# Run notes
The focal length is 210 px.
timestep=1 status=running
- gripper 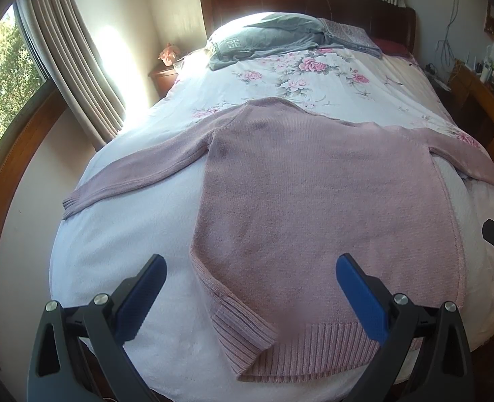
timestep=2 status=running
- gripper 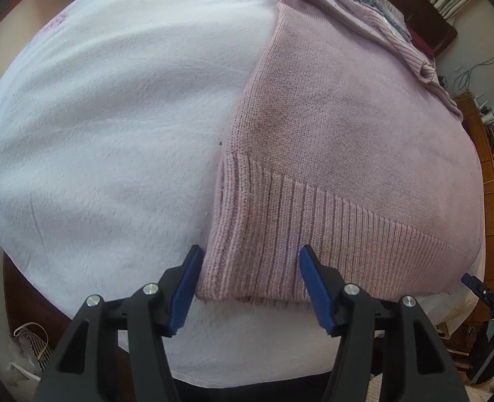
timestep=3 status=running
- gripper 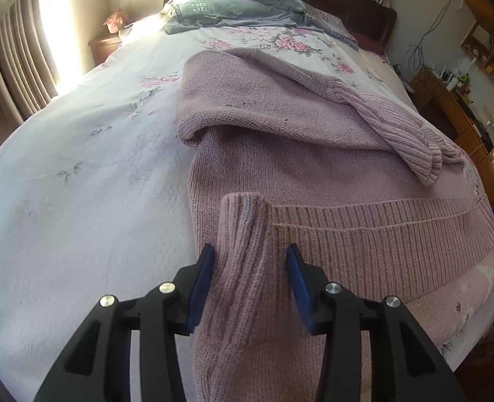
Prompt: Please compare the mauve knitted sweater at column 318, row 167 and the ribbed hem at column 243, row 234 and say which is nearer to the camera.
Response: The ribbed hem.

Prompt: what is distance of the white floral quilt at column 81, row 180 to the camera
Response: 176 mm.

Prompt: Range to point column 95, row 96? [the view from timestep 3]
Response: 325 mm.

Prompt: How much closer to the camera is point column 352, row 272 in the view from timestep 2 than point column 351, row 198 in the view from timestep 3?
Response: 36 mm.

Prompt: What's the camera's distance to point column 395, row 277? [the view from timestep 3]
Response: 138 mm.

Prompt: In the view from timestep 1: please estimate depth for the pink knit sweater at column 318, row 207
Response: 290 mm.

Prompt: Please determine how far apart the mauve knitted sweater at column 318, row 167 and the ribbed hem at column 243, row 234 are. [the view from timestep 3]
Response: 106 mm.

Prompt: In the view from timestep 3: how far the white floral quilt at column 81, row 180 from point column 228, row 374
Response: 228 mm.

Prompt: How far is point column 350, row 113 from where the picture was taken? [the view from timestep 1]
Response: 603 mm.

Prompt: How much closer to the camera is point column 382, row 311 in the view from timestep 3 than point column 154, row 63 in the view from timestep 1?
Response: 1415 mm.

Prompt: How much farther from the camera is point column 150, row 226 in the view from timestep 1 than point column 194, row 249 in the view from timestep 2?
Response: 232 mm.

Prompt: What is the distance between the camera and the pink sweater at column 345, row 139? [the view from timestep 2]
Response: 152 mm.

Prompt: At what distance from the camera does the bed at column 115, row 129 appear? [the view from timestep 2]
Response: 122 mm.

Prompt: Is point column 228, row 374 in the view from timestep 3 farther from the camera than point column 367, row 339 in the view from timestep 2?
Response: Yes.

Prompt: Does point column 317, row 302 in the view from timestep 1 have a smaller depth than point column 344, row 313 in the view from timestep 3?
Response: No.

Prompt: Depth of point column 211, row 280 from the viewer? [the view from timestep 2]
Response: 104 mm.

